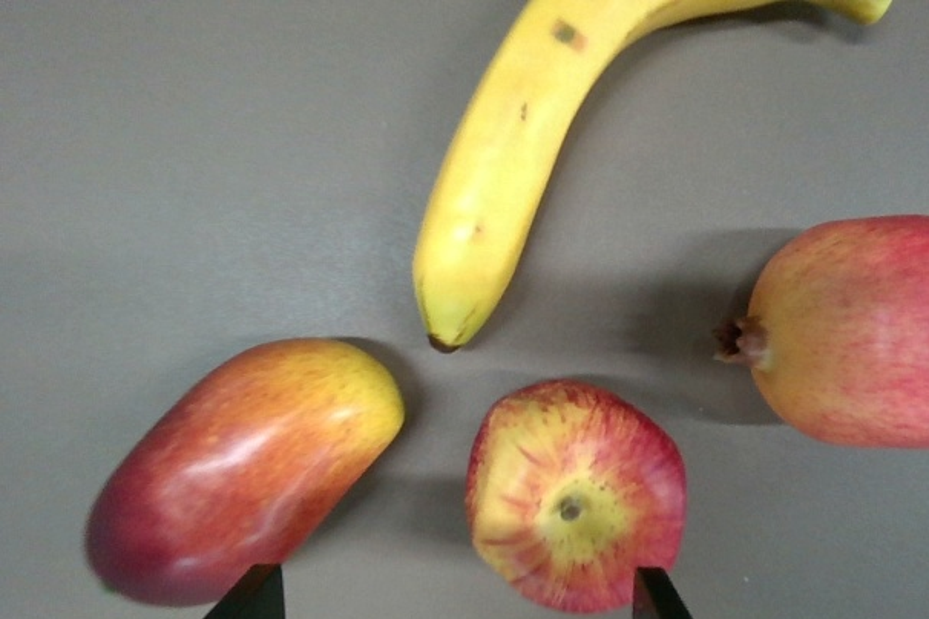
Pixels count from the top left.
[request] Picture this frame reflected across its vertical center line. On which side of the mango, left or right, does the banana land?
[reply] Left
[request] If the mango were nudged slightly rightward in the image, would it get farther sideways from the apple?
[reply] No
